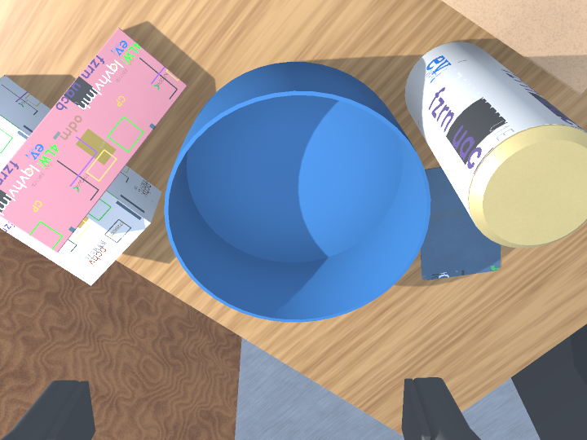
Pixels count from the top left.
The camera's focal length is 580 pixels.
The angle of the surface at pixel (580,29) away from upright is 90 degrees.
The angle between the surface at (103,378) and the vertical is 0 degrees.
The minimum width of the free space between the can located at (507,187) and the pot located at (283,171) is 0.007 m.
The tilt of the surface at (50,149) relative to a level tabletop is 32 degrees.
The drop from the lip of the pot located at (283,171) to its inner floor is 0.056 m.
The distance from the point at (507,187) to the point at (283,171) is 0.163 m.
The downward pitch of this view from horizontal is 60 degrees.
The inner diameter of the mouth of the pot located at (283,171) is 0.136 m.
